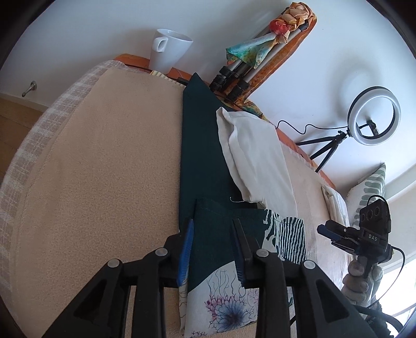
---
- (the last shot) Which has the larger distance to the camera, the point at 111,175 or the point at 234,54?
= point at 234,54
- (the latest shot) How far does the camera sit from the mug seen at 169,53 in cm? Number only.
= 23.7
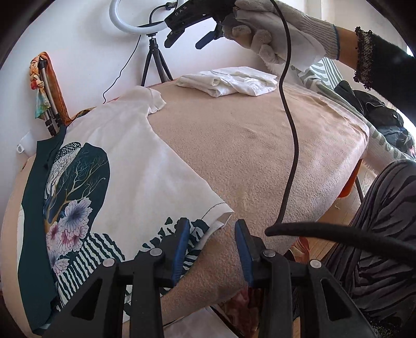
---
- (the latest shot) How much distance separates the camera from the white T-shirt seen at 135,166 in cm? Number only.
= 19.4
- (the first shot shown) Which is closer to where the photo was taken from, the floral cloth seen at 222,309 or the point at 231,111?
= floral cloth seen at 222,309
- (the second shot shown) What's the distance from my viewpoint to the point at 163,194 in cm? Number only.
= 16.2
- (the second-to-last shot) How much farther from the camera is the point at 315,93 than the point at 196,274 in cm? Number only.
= 20.9
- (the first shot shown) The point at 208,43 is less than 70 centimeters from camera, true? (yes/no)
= yes
